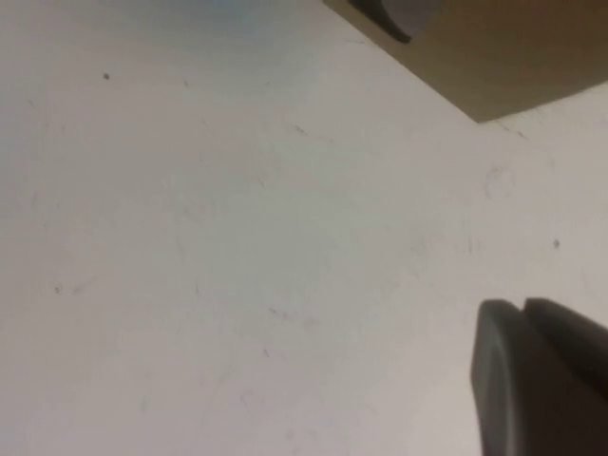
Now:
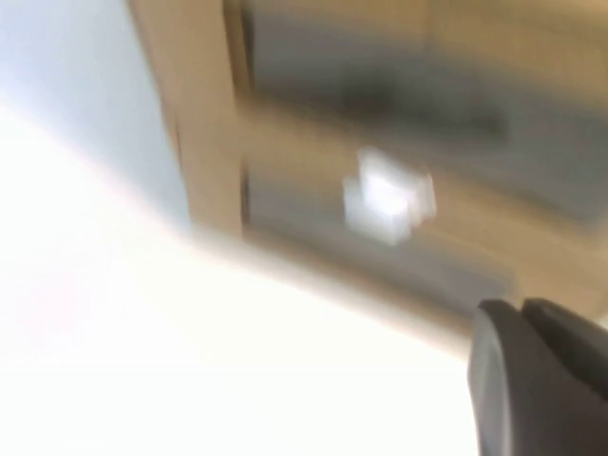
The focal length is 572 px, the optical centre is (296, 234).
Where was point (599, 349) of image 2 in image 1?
on the gripper
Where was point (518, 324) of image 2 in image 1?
on the gripper
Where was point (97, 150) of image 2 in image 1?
out of view
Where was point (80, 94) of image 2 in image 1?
out of view
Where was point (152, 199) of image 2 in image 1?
out of view
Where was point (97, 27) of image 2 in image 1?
out of view
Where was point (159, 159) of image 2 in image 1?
out of view
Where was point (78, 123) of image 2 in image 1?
out of view
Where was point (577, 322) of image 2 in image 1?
on the gripper
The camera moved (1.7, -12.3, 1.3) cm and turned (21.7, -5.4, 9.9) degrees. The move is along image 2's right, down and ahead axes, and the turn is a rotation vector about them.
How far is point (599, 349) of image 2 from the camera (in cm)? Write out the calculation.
In image 1: it moves with the camera, so can't triangulate
Depth ≈ 8.6 cm
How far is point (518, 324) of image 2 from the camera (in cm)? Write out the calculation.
In image 1: it moves with the camera, so can't triangulate
Depth ≈ 9.4 cm
